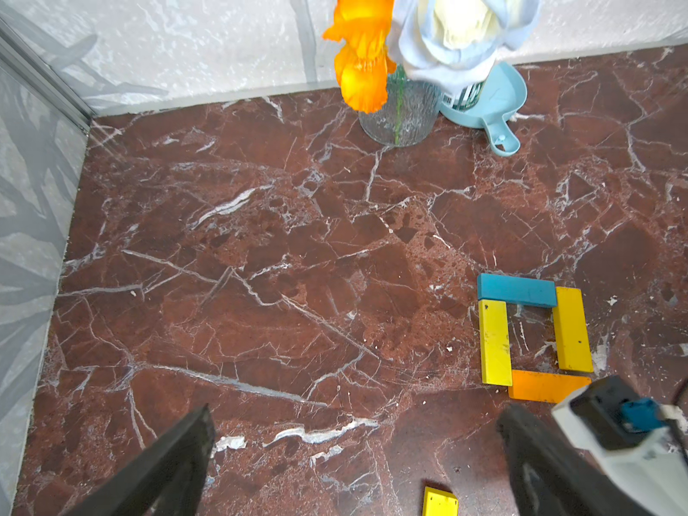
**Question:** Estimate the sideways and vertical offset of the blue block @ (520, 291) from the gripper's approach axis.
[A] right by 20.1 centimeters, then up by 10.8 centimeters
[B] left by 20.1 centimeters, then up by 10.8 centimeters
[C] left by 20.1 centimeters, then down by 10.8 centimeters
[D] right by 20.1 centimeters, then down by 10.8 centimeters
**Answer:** D

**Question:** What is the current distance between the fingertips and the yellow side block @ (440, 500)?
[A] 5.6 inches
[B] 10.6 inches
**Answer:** B

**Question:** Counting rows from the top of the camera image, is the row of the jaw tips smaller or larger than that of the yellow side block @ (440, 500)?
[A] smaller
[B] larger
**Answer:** A

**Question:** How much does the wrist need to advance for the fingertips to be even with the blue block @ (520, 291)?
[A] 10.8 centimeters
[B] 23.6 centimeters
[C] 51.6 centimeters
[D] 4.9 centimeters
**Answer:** B

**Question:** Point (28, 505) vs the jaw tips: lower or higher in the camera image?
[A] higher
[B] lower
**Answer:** B

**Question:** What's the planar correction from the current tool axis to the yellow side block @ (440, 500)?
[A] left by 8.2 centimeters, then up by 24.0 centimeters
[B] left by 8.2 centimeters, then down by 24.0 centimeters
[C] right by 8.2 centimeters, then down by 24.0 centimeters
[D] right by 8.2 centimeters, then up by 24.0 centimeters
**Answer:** C

